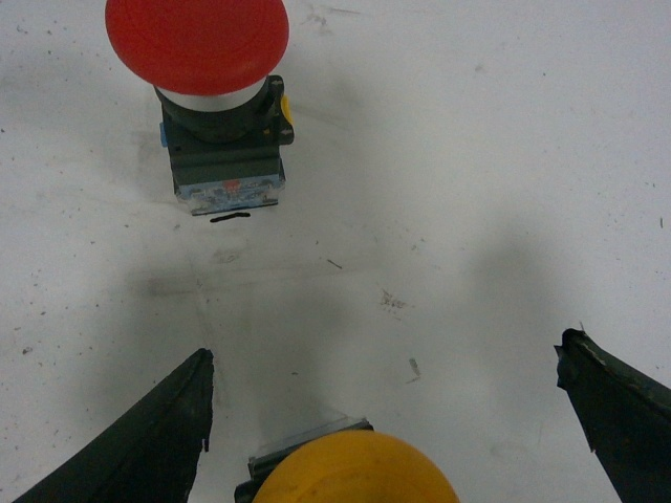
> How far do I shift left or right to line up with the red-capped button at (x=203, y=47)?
Left 3.6 cm
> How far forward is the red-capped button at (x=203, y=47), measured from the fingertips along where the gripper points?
2.4 cm
